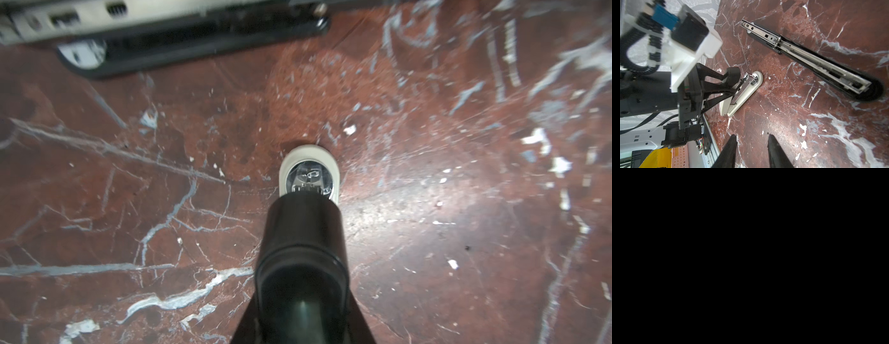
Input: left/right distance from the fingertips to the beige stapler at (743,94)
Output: left: 0.6 inches
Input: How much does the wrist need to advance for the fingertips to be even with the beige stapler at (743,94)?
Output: about 5.8 inches
